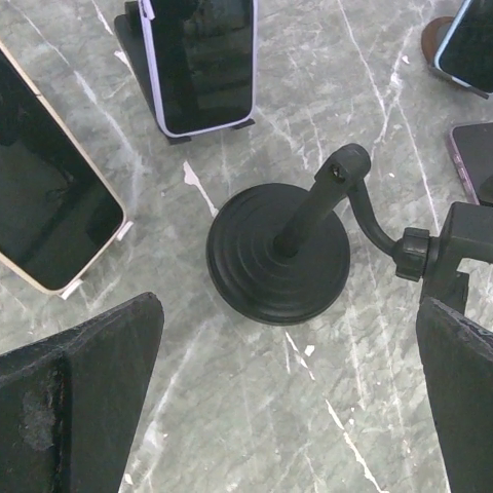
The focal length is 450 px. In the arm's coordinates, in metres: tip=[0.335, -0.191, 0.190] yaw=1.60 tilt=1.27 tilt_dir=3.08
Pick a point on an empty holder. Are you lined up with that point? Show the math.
Empty holder: at (488, 231)
Spot straight below the gripper: (223, 361)
Gap right in the picture ≈ 0.087 m
Gap up in the picture ≈ 0.038 m
Picture right, in the arm's axes = (cos(yaw), sin(yaw)) = (cos(1.60), sin(1.60)) = (-0.029, 1.000)
Picture up, in the arm's axes = (-sin(yaw), cos(yaw)) = (-1.000, -0.029)
Move = gap right × picture right + gap up × picture up = 0.087 × (-0.029, 1.000) + 0.038 × (-1.000, -0.029) = (-0.041, 0.086) m
Target = tip + move = (0.335, -0.191) + (-0.041, 0.086) = (0.294, -0.105) m
Length of the move = √((-0.041)² + 0.086²) = 0.095 m
Lined up (within 0.02 m)? 0.095 ≥ 0.02, so no
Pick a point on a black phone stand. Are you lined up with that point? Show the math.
Black phone stand: at (282, 252)
Spot straight below the gripper: (223, 361)
Gap right in the picture ≈ 0.034 m
Gap up in the picture ≈ 0.077 m
Picture right, in the arm's axes = (cos(yaw), sin(yaw)) = (cos(1.60), sin(1.60)) = (-0.029, 1.000)
Picture up, in the arm's axes = (-sin(yaw), cos(yaw)) = (-1.000, -0.029)
Move = gap right × picture right + gap up × picture up = 0.034 × (-0.029, 1.000) + 0.077 × (-1.000, -0.029) = (-0.078, 0.032) m
Target = tip + move = (0.335, -0.191) + (-0.078, 0.032) = (0.257, -0.159) m
Length of the move = √((-0.078)² + 0.032²) = 0.084 m
Lined up (within 0.02 m)? 0.084 ≥ 0.02, so no
